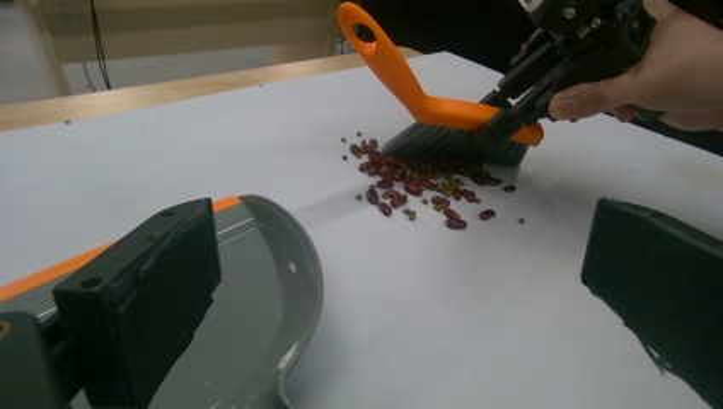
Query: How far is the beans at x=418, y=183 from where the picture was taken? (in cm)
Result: The camera is 32.5 cm from the beans at x=418, y=183.
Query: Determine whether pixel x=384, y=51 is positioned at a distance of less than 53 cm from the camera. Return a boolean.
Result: true
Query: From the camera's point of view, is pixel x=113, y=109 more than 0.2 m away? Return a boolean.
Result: true
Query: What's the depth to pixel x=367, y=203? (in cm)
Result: I'd estimate 29.4 cm.
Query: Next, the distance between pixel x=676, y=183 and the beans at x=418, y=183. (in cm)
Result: Somewhere around 30.2 cm.
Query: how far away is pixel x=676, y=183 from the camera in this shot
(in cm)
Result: It's about 39.9 cm away.
